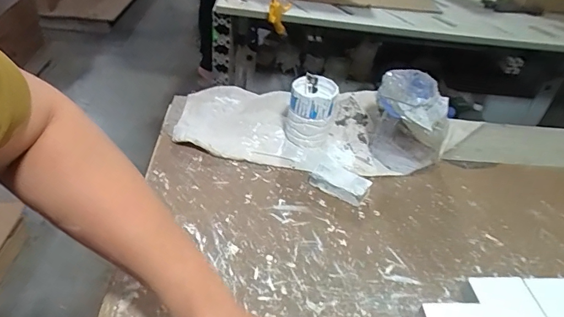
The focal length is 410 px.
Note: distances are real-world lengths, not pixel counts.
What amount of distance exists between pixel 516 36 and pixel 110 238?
1.202 meters

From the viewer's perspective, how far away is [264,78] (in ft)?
5.346

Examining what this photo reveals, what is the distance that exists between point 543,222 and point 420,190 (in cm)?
15.8

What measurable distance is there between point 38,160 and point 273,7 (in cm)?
97.4

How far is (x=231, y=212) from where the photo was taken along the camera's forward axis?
0.493 metres

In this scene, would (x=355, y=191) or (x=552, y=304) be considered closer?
(x=552, y=304)

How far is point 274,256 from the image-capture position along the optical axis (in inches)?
17.66

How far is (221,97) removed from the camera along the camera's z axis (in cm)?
68.3

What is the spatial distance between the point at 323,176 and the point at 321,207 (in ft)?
0.146

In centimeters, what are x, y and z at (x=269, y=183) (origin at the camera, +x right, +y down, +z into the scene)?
(-1.7, 3.3, 54.5)

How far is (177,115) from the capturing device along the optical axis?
66.2 cm

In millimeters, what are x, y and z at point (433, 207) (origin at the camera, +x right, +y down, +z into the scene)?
(198, 64, 540)

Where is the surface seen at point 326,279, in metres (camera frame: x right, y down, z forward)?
(0.047, 0.127, 0.433)

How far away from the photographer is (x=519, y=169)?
0.620m

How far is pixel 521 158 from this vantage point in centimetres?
64.9

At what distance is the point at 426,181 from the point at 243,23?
3.635 feet

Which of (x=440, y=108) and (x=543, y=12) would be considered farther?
(x=543, y=12)

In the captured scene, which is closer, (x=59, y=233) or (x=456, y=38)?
(x=456, y=38)

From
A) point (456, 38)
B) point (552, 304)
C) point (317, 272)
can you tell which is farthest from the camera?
point (456, 38)

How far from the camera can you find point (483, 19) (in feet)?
4.380

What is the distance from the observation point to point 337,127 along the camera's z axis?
67.1 centimetres

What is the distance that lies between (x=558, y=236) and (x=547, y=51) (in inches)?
36.20

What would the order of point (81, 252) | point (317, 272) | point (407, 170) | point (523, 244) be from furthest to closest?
point (81, 252)
point (407, 170)
point (523, 244)
point (317, 272)
